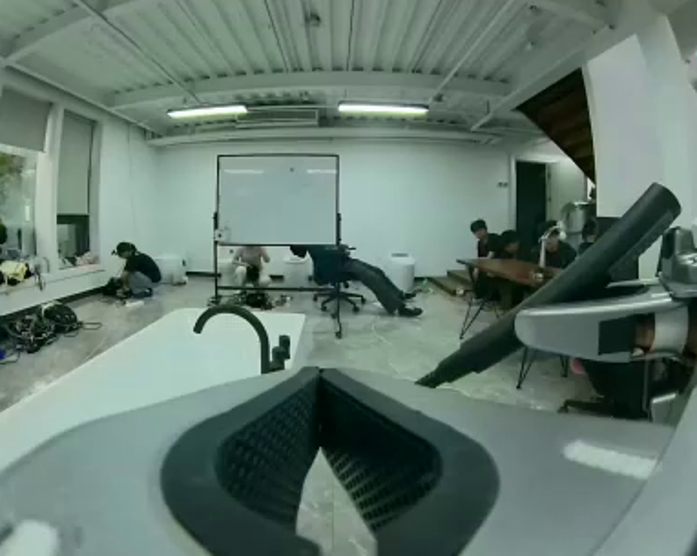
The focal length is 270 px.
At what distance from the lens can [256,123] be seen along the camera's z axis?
11.141 feet

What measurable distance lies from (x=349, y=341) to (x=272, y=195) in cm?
145.5

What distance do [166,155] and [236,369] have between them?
432.8 cm

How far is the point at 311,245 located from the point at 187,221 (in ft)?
9.420

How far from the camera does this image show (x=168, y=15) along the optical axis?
131.5 centimetres

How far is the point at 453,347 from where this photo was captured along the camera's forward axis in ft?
7.499

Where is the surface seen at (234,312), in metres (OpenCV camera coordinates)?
(-0.265, 0.087, 0.617)

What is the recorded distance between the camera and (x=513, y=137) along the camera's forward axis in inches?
158.83

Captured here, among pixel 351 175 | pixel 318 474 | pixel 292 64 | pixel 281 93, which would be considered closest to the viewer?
pixel 318 474

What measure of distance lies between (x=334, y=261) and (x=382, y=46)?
230.1cm

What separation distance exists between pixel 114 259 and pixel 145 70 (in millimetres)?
2590

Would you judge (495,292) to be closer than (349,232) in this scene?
Yes

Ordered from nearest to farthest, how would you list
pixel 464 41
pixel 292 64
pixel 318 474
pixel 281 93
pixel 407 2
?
pixel 318 474, pixel 407 2, pixel 464 41, pixel 292 64, pixel 281 93

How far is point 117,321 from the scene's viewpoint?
86.62 inches

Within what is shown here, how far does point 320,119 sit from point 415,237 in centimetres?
247.4

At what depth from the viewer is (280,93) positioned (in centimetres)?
304.0

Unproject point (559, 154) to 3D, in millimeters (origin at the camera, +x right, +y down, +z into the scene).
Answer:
(3770, -2021, 3981)

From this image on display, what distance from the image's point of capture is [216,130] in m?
3.603

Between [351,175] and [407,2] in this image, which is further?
[351,175]

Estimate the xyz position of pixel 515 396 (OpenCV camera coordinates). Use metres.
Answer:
(1.032, 0.751, 1.574)

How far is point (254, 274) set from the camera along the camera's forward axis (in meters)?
3.430

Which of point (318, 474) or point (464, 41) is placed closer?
point (318, 474)

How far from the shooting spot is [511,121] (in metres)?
3.639
